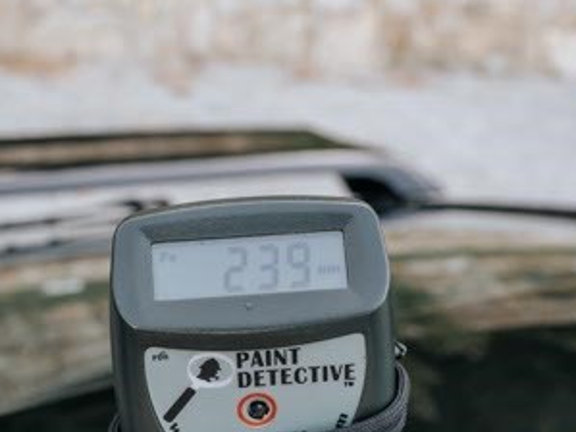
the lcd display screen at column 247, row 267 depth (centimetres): 31.9
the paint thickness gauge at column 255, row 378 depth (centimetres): 32.2
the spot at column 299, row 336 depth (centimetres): 31.7
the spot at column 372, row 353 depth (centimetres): 32.4
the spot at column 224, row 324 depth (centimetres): 31.4
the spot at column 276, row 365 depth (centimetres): 32.2
